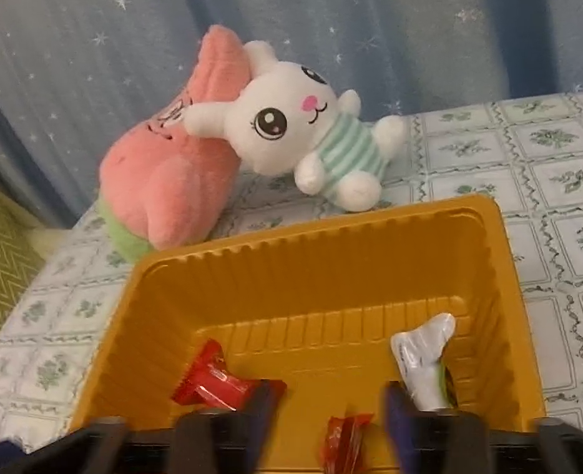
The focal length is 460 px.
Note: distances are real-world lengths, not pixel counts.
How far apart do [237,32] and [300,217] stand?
1.480 ft

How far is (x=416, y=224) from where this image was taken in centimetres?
29.2

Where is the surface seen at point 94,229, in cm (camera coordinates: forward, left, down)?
(63.2, 28.4, -1.5)

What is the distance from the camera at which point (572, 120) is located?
451 mm

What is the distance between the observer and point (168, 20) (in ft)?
2.430

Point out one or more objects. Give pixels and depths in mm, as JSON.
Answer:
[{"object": "red sweet", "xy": [346, 448], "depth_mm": 240}]

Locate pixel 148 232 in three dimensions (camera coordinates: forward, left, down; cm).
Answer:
(41.5, 13.1, -0.5)

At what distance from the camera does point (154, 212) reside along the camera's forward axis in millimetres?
390

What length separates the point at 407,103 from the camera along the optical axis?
0.641 meters

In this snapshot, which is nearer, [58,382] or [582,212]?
[582,212]

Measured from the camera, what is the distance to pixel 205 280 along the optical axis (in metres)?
0.355

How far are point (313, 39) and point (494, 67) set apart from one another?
273 mm

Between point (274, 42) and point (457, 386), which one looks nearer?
point (457, 386)

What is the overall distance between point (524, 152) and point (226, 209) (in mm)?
329

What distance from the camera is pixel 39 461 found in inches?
2.65

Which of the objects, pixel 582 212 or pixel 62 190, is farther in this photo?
pixel 62 190

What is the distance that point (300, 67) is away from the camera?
42.5 centimetres

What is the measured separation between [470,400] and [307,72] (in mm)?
321
